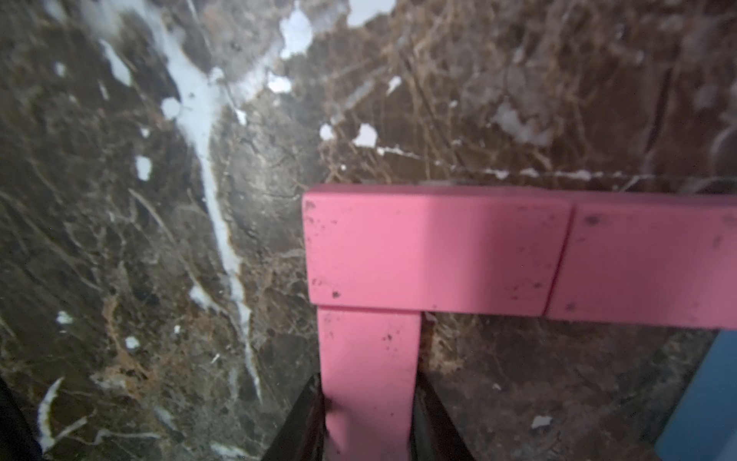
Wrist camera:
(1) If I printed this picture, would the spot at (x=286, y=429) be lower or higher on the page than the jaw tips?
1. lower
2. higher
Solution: 1. lower
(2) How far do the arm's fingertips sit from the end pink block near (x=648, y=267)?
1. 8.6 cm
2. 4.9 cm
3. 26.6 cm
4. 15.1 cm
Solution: 1. 8.6 cm
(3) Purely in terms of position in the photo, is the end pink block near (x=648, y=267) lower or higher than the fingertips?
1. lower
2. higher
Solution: 2. higher
